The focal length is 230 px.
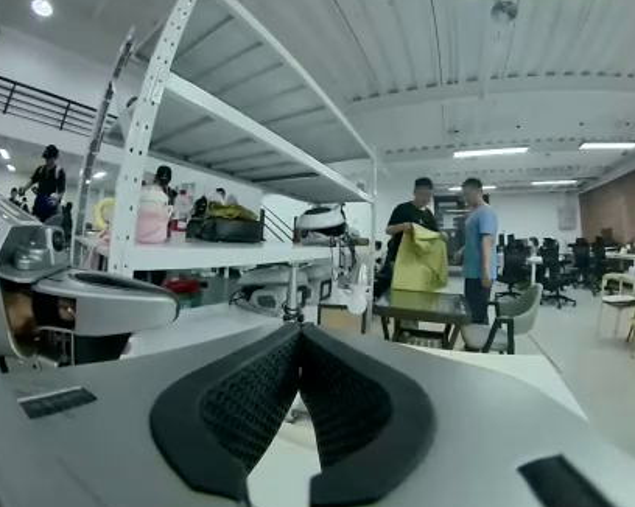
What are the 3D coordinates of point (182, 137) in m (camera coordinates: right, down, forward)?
(-0.522, -0.430, 0.743)

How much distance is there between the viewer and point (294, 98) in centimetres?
111.1

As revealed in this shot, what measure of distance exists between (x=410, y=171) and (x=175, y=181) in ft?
16.734

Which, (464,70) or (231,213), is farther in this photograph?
(464,70)

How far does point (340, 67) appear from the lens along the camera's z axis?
6.616 feet

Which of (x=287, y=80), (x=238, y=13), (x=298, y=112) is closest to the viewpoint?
(x=238, y=13)

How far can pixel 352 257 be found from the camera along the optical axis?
1465mm

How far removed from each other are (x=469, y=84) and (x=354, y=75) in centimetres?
136.0

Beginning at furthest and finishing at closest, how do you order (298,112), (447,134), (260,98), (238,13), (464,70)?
(447,134) → (464,70) → (298,112) → (260,98) → (238,13)

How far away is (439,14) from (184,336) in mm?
2726

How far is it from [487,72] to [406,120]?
1444 millimetres

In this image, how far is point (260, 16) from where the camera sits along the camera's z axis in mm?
1292

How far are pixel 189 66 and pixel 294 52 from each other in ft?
5.096

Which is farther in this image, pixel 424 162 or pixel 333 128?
pixel 424 162

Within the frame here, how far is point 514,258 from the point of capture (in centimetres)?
355.5

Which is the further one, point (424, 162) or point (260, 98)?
point (424, 162)

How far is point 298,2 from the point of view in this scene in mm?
1177

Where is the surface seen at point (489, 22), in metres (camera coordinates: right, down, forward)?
(1.496, -1.802, 1.110)

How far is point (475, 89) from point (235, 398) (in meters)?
3.207

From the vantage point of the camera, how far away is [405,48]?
1.655 m

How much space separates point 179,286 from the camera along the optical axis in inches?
57.48

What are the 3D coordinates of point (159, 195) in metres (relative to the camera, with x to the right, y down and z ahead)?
(-0.458, -0.154, 0.580)

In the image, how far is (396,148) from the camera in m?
4.211
